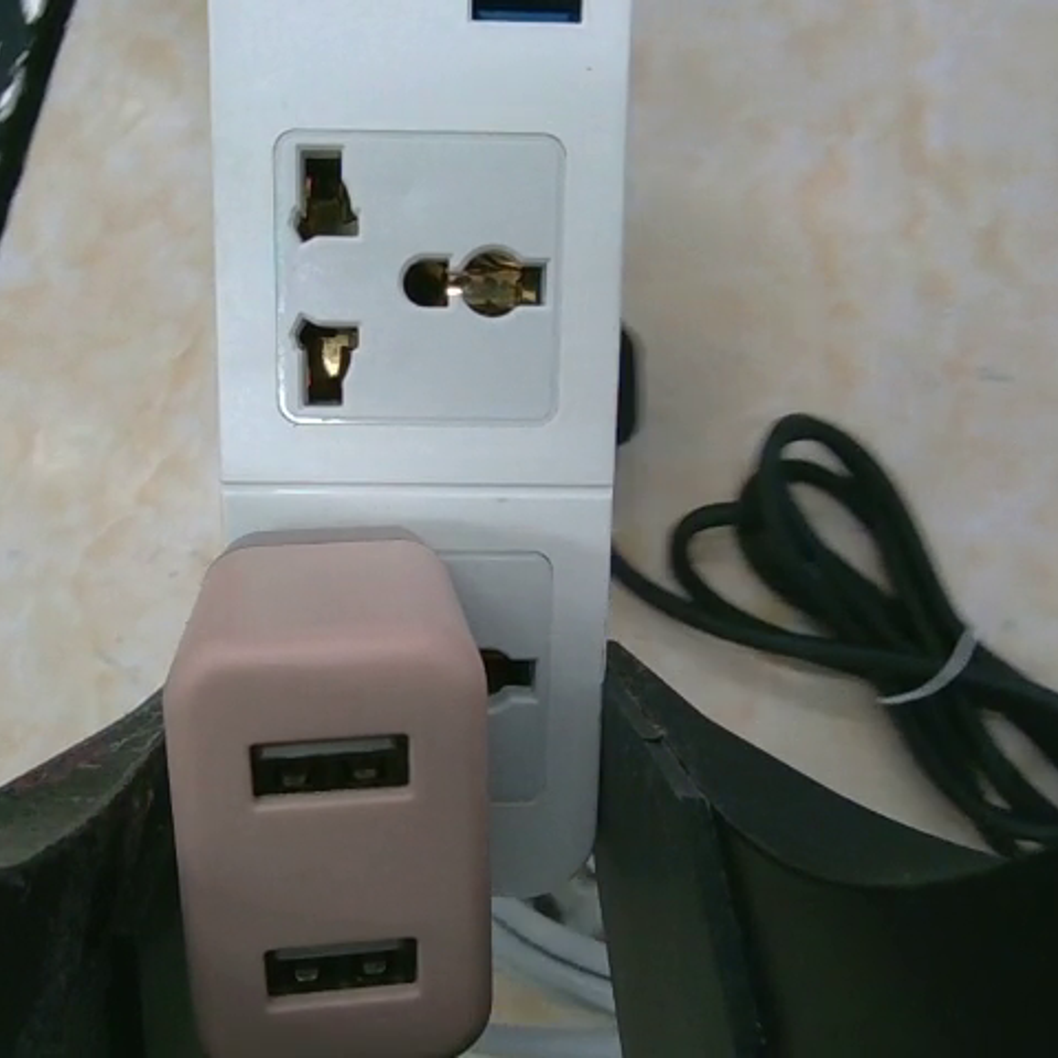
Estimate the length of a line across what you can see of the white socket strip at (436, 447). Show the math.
Real size ≈ 4.6 cm
Edge pixels: (223, 447), (613, 447)
Size in pixels = 613 - 223 = 390 px
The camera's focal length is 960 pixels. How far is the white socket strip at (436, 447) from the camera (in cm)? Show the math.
Depth = focal length × real size / size in pixels = 960 × 4.6 / 390 = 11.3 cm
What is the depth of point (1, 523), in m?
0.283
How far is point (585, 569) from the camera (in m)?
0.117
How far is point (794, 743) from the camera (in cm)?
28.5
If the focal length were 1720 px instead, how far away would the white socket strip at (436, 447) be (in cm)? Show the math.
Depth = focal length × real size / size in pixels = 1720 × 4.6 / 390 = 20.3 cm
